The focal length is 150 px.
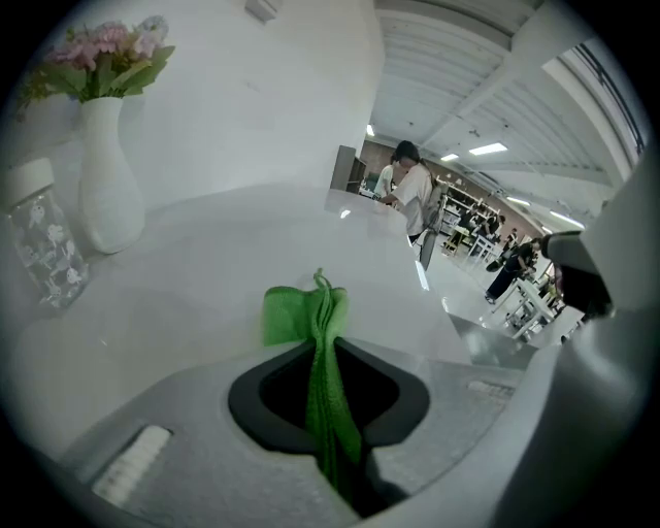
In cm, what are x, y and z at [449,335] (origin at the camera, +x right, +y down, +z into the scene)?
(15.1, 9.0, 15.0)

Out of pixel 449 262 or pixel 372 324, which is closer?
pixel 372 324

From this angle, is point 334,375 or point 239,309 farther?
point 239,309

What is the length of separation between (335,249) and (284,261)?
92mm

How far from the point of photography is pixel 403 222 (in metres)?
0.55

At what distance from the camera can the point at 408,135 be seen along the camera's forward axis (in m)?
3.59

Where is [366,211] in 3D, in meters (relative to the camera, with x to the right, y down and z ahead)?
(0.144, -0.177, 0.524)

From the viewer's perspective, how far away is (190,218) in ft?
0.74

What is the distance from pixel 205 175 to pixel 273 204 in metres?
0.20

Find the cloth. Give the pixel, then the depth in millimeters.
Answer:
(308, 320), 112 millimeters

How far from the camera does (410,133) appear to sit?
11.119 ft

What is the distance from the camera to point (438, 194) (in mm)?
1150

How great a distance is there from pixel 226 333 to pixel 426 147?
241.06 inches

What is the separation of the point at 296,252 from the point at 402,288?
161 millimetres

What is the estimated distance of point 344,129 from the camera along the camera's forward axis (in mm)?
999

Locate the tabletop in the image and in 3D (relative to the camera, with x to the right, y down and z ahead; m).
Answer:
[205, 269], at (-0.135, 0.009, 0.150)

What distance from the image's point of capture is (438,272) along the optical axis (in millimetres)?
2427

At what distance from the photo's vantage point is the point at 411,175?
1.11m

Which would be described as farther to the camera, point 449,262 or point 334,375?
point 449,262
